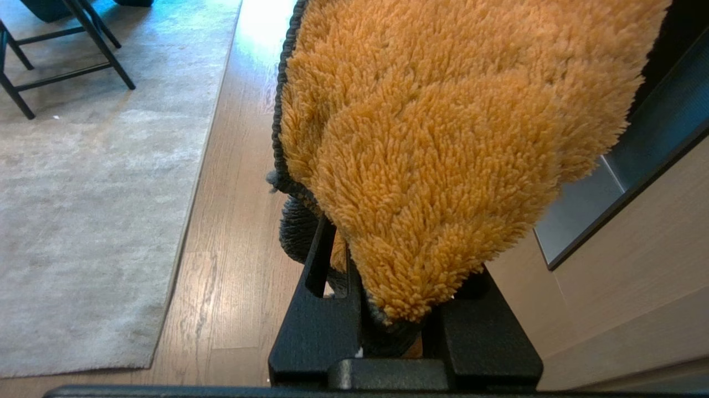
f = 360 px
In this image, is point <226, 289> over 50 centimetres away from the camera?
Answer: yes
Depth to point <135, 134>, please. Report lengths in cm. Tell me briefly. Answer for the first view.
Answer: About 140.8 centimetres.
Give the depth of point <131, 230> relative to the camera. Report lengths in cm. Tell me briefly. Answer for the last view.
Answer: About 116.3 centimetres from the camera.
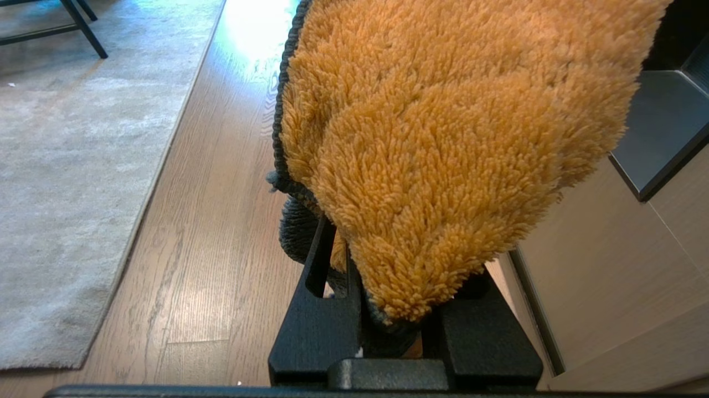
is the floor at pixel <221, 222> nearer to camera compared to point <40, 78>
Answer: yes
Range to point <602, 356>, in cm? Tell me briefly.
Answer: Close to 51.8 centimetres.
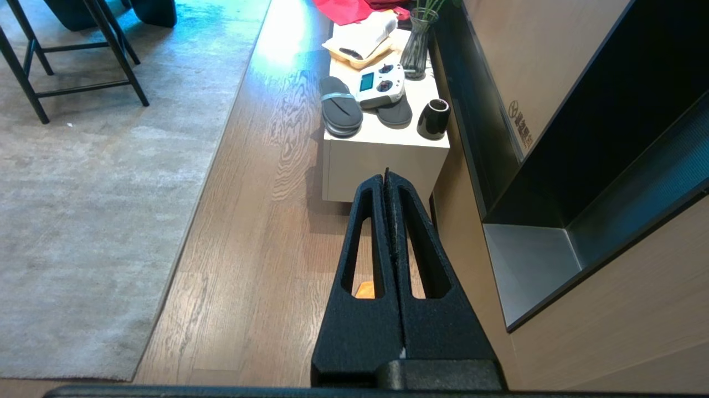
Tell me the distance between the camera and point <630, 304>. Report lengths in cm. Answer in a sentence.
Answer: Its depth is about 49.7 centimetres.
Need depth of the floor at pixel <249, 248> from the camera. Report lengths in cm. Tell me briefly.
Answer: Close to 125.7 centimetres.
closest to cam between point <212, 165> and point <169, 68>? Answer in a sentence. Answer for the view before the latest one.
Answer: The nearer one is point <212, 165>.
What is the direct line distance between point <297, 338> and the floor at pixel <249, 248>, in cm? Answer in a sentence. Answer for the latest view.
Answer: I'd say 36.3 centimetres.
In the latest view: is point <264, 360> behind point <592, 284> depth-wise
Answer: yes
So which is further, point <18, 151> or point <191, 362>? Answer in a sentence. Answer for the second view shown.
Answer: Point <18, 151> lies farther out.
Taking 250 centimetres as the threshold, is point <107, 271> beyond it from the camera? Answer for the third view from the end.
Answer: no
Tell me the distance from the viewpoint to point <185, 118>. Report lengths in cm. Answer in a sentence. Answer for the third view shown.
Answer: The camera is 163.4 centimetres from point <185, 118>.
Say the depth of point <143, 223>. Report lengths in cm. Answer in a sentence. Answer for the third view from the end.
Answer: I'd estimate 117.7 centimetres.
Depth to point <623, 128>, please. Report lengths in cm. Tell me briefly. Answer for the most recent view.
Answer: Maybe 73.0 centimetres.
